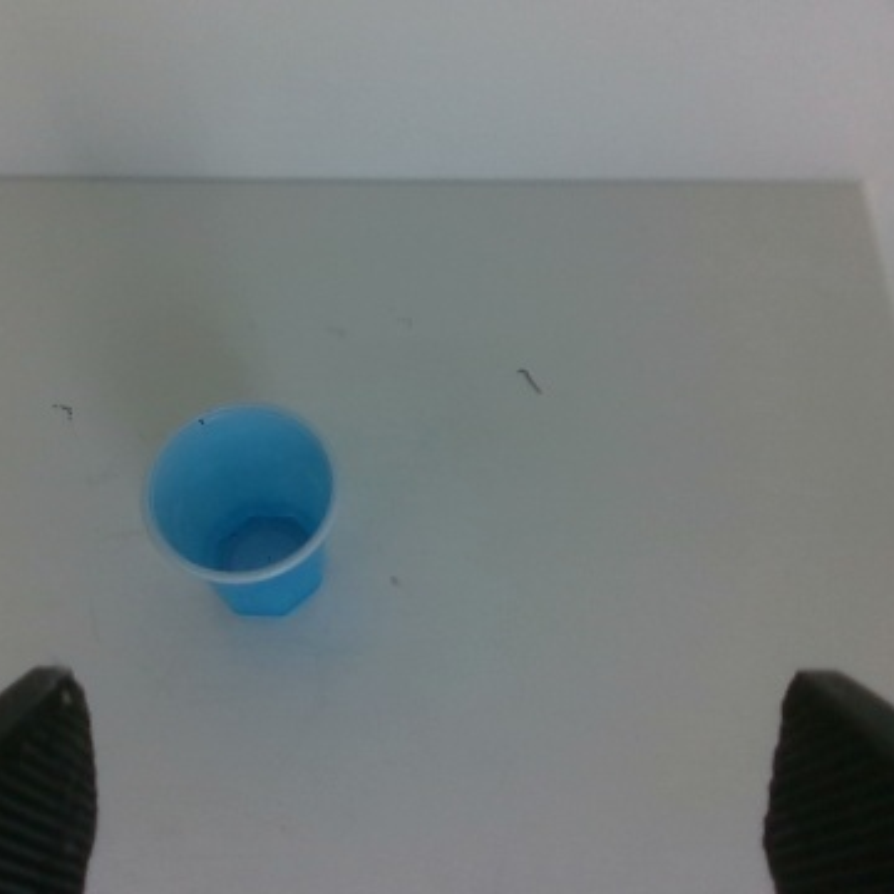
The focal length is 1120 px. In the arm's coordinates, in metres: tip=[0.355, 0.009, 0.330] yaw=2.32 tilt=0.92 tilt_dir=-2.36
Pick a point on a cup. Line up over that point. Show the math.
Cup: at (242, 470)
Going straight down, the gripper lands: below the picture
Offset right in the picture ≈ -0.071 m
Offset up in the picture ≈ 0.197 m
Picture right, in the arm's axes = (cos(yaw), sin(yaw)) = (cos(2.32), sin(2.32)) = (-0.681, 0.732)
Picture up, in the arm's axes = (-sin(yaw), cos(yaw)) = (-0.732, -0.681)
Move = offset right × picture right + offset up × picture up = -0.071 × (-0.681, 0.732) + 0.197 × (-0.732, -0.681) = (-0.096, -0.186) m
Goal = tip + move = (0.355, 0.009) + (-0.096, -0.186) = (0.259, -0.177) m
Distance to move = √((-0.096)² + (-0.186)²) = 0.209 m
Lined up to begin with (within 0.02 m)? 0.209 ≥ 0.02, so no
